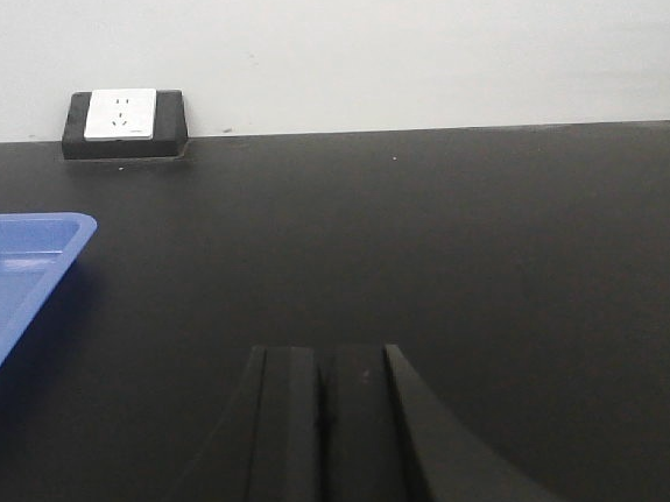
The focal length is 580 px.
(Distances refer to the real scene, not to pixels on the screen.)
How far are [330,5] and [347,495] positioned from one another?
789mm

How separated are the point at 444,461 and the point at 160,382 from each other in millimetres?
315

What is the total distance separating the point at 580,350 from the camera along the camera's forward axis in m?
0.389

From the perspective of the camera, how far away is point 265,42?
79.0 cm

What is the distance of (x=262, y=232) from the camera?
55.3 centimetres

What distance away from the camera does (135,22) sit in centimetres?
76.6

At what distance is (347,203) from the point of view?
612 mm

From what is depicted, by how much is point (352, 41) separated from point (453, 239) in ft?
1.303

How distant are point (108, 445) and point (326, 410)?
26.7 cm

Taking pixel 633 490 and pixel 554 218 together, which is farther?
pixel 554 218

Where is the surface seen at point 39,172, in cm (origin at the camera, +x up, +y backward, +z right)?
(9.7, -70.9, -36.7)

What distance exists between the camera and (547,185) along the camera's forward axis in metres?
0.645

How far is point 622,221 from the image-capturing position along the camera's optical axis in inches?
22.10

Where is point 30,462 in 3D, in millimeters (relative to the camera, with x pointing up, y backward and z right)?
(-113, -310, -163)

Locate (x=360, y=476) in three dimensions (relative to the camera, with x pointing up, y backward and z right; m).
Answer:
(-0.033, -0.085, 0.004)

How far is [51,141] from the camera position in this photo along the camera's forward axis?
821 mm

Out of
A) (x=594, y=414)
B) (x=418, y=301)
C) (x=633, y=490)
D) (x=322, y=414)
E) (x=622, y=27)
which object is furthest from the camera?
(x=622, y=27)

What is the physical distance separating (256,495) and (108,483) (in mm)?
262

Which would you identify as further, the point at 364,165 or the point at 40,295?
the point at 364,165

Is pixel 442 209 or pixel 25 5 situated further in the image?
pixel 25 5

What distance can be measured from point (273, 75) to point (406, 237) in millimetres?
393

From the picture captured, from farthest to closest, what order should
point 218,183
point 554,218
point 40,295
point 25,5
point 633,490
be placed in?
point 25,5
point 218,183
point 554,218
point 40,295
point 633,490

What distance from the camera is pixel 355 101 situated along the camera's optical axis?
83.8 centimetres
